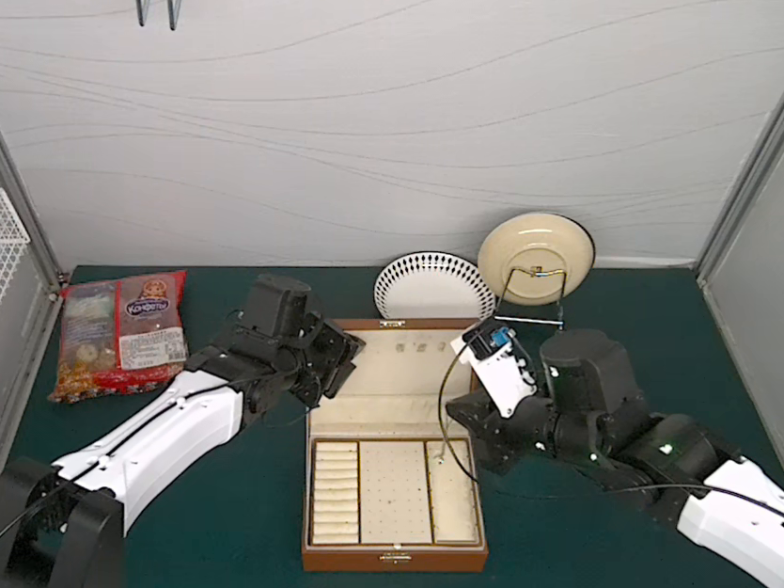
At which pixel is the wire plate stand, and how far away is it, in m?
(496, 314), 1.136 m
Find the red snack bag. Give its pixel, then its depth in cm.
(127, 333), 109.4 cm
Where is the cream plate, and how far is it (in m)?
(530, 260), 1.055 m
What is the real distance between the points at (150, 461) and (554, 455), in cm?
36.7
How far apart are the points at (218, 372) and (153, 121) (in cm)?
56.1
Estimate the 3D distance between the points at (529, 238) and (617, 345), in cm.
49.6
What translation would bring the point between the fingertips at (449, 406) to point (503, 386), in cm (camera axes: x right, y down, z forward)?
3.8, -3.1, -9.9
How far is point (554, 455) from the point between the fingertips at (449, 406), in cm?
14.6
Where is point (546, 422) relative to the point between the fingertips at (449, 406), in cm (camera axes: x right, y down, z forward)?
7.2, 0.1, -12.8
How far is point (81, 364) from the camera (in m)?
1.054
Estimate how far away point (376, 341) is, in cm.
89.4
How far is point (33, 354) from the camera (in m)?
1.179
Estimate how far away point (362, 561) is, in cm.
84.7
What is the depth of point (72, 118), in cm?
102.1
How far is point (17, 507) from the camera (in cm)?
47.3
